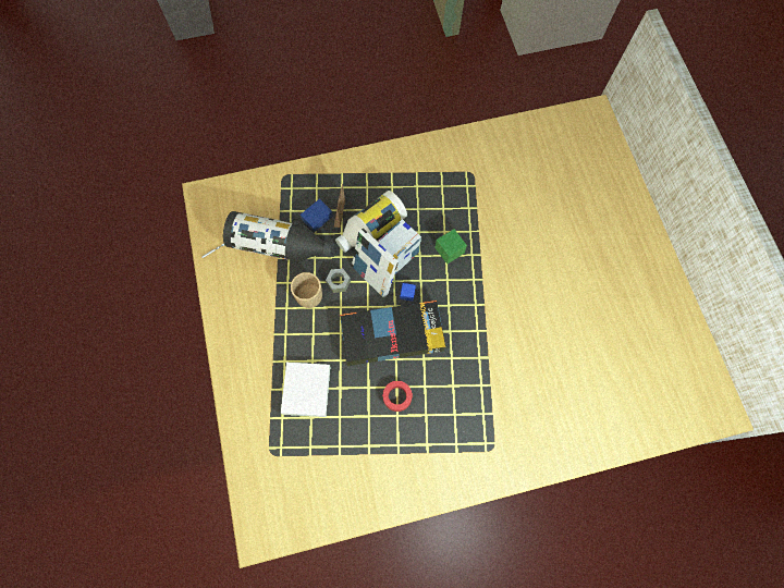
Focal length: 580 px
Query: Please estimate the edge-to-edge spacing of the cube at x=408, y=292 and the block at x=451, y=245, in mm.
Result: 79
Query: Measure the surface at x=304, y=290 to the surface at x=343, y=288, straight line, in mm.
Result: 75
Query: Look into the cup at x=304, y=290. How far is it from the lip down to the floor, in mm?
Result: 49
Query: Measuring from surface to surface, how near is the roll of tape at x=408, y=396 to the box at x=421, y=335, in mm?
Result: 43
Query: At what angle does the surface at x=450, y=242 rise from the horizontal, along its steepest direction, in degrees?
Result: 0
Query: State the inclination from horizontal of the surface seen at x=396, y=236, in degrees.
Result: 0
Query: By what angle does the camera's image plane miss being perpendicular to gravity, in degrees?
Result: 19
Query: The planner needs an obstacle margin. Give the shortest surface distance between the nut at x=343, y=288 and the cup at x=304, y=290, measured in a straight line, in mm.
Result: 14
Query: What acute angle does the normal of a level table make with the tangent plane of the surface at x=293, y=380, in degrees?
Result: 90
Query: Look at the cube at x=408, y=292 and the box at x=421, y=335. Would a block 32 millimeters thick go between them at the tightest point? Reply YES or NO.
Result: NO
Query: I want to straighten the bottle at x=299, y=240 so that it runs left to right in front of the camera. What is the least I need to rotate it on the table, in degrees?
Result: 12
